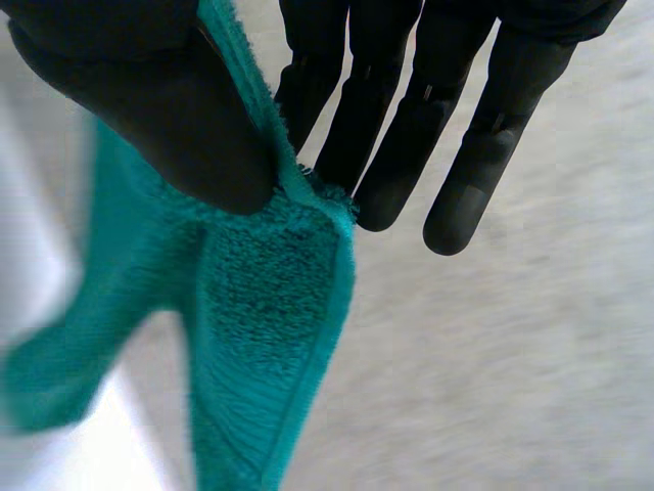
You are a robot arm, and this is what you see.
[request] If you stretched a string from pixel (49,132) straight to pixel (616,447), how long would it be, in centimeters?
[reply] 92.3 centimeters
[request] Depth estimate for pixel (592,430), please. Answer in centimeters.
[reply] 53.2 centimeters
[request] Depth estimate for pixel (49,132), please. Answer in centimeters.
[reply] 61.1 centimeters
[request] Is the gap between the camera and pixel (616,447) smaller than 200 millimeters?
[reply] No
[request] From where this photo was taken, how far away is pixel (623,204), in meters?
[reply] 0.563 meters
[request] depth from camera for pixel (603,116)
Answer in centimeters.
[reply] 57.6 centimeters
